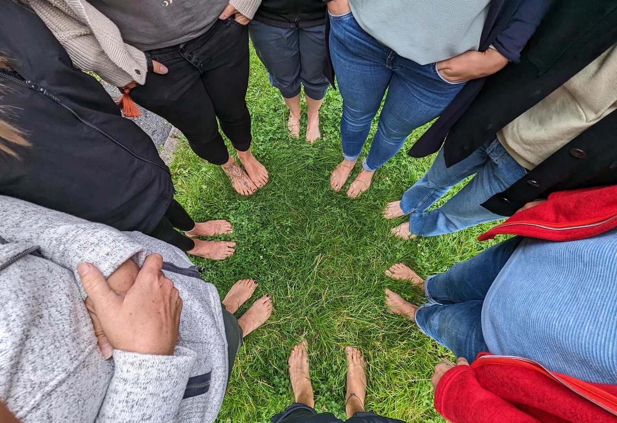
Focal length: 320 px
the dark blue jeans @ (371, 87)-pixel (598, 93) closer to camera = pixel (598, 93)
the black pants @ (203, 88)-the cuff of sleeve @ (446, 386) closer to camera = the cuff of sleeve
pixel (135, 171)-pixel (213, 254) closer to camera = pixel (135, 171)
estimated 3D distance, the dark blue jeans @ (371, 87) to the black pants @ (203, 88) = 587 mm
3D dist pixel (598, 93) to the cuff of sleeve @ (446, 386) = 748 mm
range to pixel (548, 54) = 718 mm
